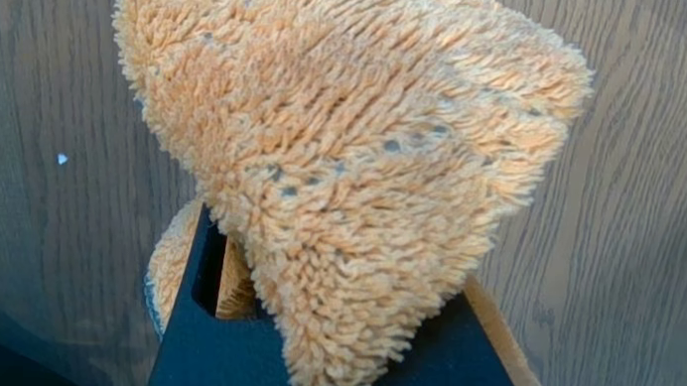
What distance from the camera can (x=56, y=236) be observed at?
1.491 ft

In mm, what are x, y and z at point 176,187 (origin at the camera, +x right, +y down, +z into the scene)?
(-120, -5, 445)

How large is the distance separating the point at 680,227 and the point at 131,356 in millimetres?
432

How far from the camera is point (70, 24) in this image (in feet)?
1.251

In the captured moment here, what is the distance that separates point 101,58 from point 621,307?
1.433 ft

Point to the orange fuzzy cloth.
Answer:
(326, 71)

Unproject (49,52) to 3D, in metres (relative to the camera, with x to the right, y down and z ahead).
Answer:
(-0.192, -0.092, 0.388)

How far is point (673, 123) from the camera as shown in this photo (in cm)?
46.7

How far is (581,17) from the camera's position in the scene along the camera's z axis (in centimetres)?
42.1

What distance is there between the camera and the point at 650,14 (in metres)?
0.427

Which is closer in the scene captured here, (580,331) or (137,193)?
(137,193)

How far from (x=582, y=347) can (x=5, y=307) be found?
0.464m

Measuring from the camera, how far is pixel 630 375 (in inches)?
22.87

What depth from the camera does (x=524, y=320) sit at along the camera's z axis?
53.8 cm

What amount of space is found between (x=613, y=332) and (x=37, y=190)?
0.461 meters

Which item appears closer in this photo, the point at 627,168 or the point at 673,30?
the point at 673,30

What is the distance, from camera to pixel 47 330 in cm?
49.4

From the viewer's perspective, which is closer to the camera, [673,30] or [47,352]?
[673,30]
